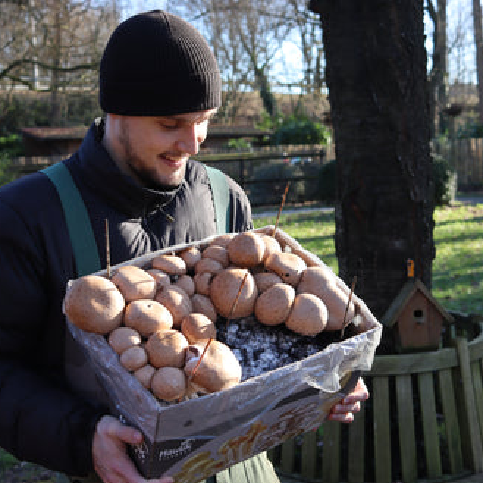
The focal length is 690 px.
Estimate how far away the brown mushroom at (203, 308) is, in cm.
156.9
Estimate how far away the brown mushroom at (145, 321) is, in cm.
143.4
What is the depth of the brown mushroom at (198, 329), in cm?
147.1
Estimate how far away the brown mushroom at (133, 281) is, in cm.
149.9
